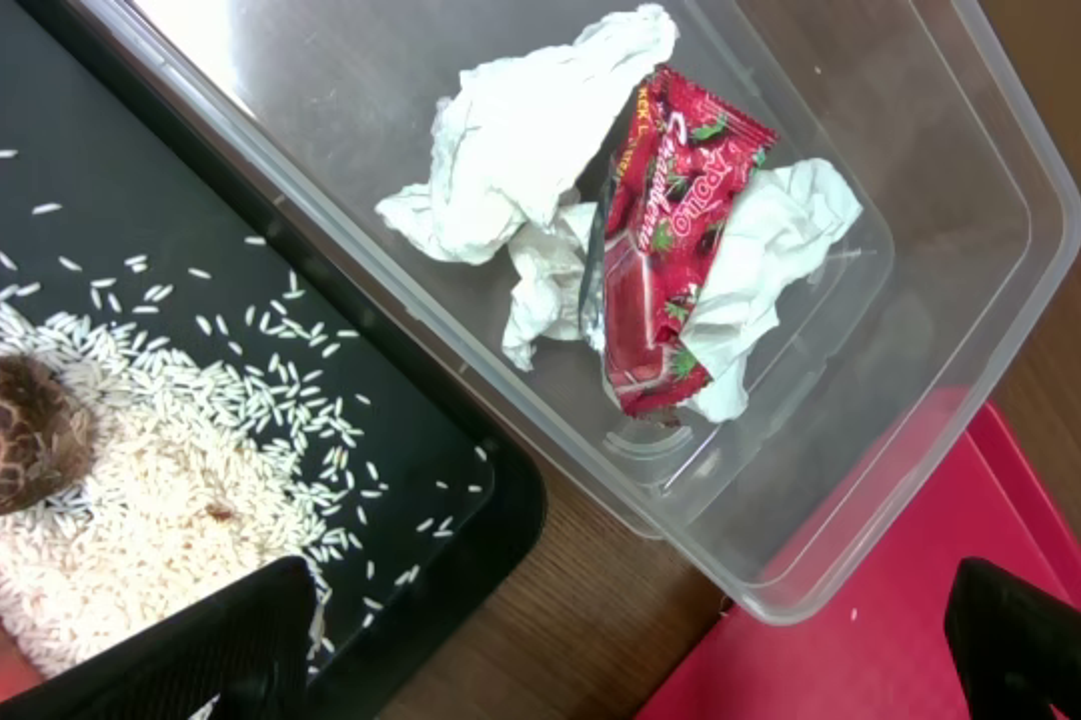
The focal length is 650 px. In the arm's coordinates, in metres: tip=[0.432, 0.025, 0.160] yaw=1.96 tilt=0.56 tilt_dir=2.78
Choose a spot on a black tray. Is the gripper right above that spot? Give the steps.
Black tray: pixel (97, 163)
Going straight down, the gripper lands at: (461, 427)
Offset right in the image ≈ -0.112 m
Offset up in the image ≈ 0.089 m
Image right, in the arm's axes = (cos(yaw), sin(yaw)) = (cos(1.96), sin(1.96)) = (-0.379, 0.925)
Image up, in the arm's axes = (-sin(yaw), cos(yaw)) = (-0.925, -0.379)
Move = offset right × image right + offset up × image up = -0.112 × (-0.379, 0.925) + 0.089 × (-0.925, -0.379) = (-0.040, -0.137) m
Target = tip + move = (0.432, 0.025) + (-0.040, -0.137) = (0.392, -0.112) m
Distance to move = √((-0.040)² + (-0.137)²) = 0.143 m
Lined up (within 0.02 m)? 0.143 ≥ 0.02, so no
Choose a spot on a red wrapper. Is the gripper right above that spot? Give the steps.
Red wrapper: pixel (697, 147)
Going straight down, the gripper lands at: (461, 427)
Offset right in the image ≈ 0.081 m
Offset up in the image ≈ 0.106 m
Image right, in the arm's axes = (cos(yaw), sin(yaw)) = (cos(1.96), sin(1.96)) = (-0.379, 0.925)
Image up, in the arm's axes = (-sin(yaw), cos(yaw)) = (-0.925, -0.379)
Move = offset right × image right + offset up × image up = 0.081 × (-0.379, 0.925) + 0.106 × (-0.925, -0.379) = (-0.129, 0.035) m
Target = tip + move = (0.432, 0.025) + (-0.129, 0.035) = (0.303, 0.060) m
Distance to move = √((-0.129)² + 0.035²) = 0.134 m
Lined up (within 0.02 m)? 0.134 ≥ 0.02, so no
